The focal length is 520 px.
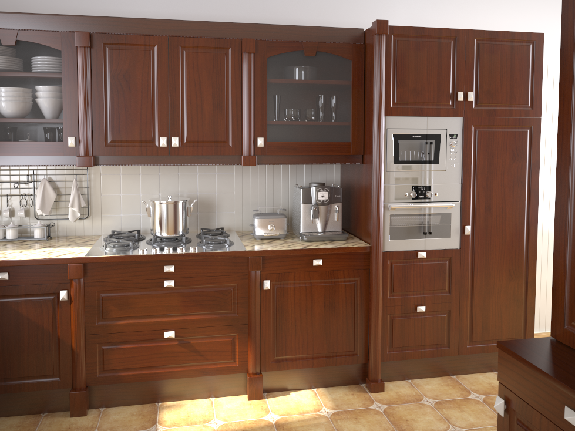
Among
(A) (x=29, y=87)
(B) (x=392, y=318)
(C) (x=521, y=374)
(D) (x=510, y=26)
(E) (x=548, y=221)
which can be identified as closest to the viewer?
(C) (x=521, y=374)

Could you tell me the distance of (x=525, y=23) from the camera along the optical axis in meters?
3.56

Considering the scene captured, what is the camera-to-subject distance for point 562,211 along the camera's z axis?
1.53m

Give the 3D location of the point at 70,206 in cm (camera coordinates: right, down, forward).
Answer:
(-127, -5, 303)

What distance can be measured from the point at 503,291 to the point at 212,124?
6.47 feet

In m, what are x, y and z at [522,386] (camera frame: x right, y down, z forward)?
(0.65, 0.47, 1.49)

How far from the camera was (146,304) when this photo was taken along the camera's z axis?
2.73 meters

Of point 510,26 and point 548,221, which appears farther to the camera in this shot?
point 548,221

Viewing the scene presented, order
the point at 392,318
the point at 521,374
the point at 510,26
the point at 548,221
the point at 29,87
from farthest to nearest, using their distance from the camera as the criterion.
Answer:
1. the point at 548,221
2. the point at 510,26
3. the point at 392,318
4. the point at 29,87
5. the point at 521,374

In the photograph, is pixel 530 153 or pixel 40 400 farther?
pixel 530 153

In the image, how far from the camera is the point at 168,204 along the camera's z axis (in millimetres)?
2863

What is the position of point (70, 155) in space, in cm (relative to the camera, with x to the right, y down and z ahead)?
(-113, -31, 267)

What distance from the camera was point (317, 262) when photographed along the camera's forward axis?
286cm

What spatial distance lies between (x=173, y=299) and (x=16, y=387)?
87 cm

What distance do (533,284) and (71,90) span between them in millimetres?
2850

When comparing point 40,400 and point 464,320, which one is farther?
point 464,320

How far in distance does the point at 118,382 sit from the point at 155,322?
359 millimetres

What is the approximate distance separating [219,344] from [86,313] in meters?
0.70

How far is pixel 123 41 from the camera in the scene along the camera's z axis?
263 centimetres

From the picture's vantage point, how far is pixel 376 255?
2875 mm

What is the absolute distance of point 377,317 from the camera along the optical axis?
9.60 ft

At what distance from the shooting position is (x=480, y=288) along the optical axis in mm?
3113

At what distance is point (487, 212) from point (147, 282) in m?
1.95
